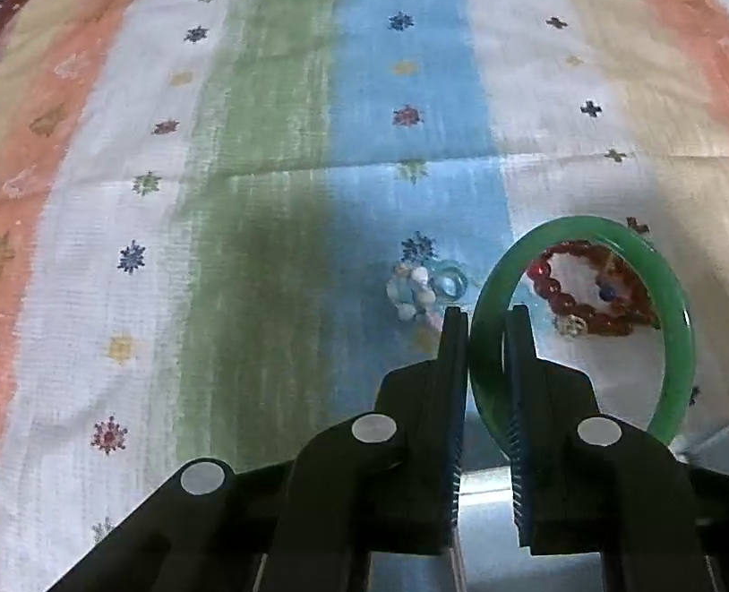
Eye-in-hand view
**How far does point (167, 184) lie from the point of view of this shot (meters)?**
0.363 meters

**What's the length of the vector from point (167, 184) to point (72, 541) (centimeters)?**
24.1 centimeters

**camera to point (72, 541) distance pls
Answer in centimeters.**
25.6 centimeters

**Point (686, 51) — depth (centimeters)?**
40.0 centimeters

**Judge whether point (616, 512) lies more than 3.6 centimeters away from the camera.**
yes

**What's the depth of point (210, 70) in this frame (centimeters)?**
41.8 centimeters

